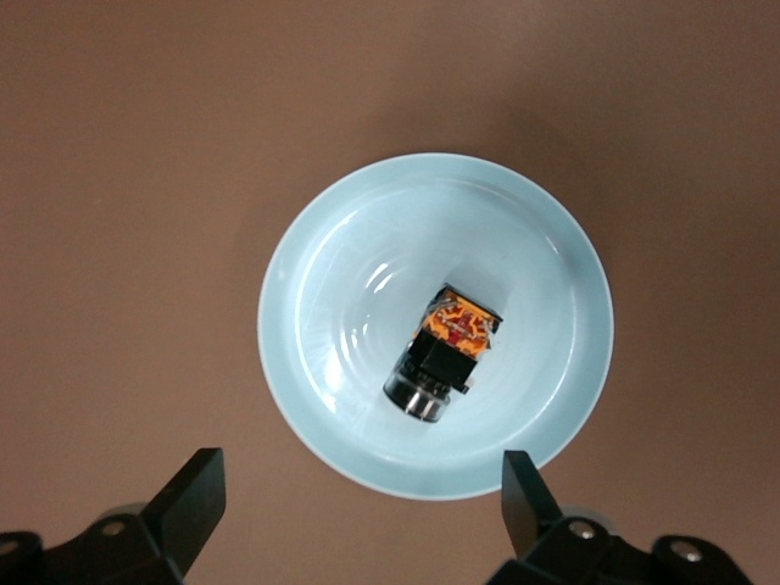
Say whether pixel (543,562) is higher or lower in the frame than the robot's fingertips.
lower
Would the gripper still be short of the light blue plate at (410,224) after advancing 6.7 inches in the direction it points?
no
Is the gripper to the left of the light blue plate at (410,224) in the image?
yes
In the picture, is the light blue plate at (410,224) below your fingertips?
no
